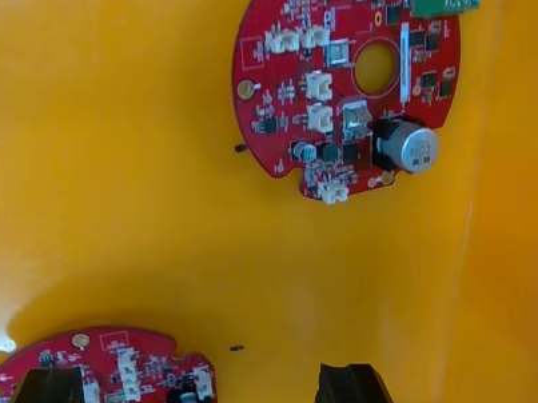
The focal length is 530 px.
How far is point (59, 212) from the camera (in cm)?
18.5
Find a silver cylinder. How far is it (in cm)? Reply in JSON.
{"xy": [410, 146], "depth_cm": 17.6}
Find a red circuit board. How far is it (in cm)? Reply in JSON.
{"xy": [277, 114], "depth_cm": 17.5}
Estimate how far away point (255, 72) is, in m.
0.168
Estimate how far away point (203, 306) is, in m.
0.206
